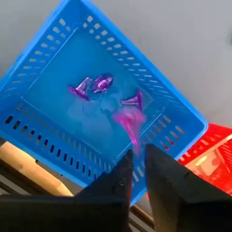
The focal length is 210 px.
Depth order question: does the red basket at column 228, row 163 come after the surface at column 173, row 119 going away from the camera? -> Yes
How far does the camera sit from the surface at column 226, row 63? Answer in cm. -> About 23.4 centimeters
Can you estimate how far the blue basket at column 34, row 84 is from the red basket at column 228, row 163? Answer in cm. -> About 25.0 centimeters
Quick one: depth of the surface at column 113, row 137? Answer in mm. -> About 234 millimeters
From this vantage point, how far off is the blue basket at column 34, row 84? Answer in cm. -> About 19.8 centimeters
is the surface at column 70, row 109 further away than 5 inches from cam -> Yes
